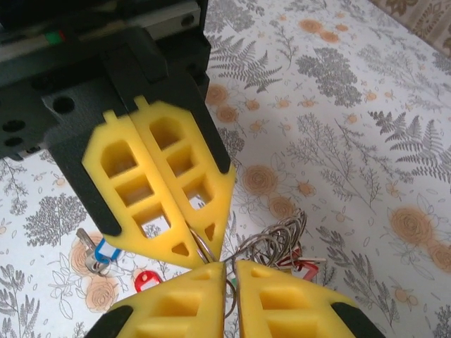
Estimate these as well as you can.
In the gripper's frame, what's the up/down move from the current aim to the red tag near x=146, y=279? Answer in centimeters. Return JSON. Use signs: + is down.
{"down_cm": 13.6}

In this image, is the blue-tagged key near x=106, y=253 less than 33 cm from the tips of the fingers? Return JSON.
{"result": true}

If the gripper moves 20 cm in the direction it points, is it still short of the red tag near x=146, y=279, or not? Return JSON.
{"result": false}

